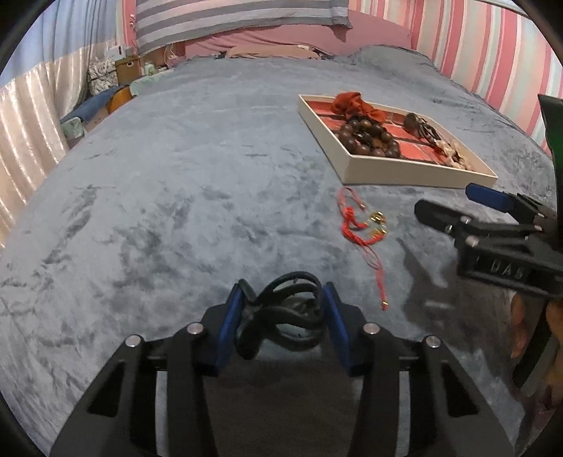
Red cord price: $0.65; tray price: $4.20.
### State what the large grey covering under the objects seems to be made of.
It seems to be made of soft, velvety fabric.

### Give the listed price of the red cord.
The red cord is listed at $0.65.

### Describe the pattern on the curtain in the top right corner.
Vertical stripes

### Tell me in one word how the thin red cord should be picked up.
Gently

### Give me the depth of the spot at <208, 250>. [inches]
about 6.3 inches

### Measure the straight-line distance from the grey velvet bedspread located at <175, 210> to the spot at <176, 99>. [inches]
about 17.6 inches

